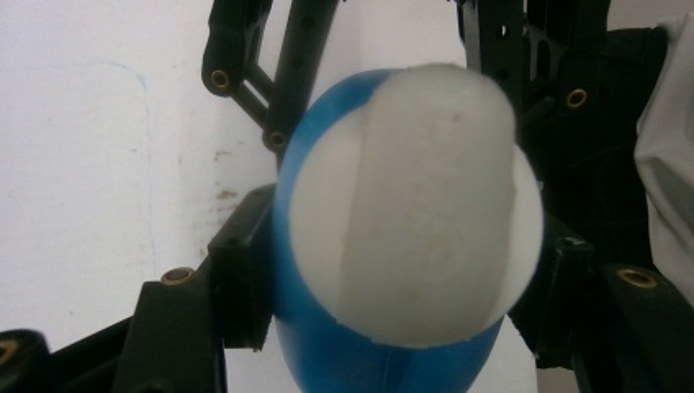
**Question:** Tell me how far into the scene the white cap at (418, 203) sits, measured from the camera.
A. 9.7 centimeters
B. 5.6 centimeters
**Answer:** B

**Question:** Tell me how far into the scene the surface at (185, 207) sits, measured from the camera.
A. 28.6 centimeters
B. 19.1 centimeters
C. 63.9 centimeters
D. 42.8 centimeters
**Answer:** A

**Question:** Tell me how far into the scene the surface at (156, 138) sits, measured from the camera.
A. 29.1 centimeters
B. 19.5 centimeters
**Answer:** A

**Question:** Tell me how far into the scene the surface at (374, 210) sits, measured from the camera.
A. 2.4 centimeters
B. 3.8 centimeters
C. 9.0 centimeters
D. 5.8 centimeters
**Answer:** D

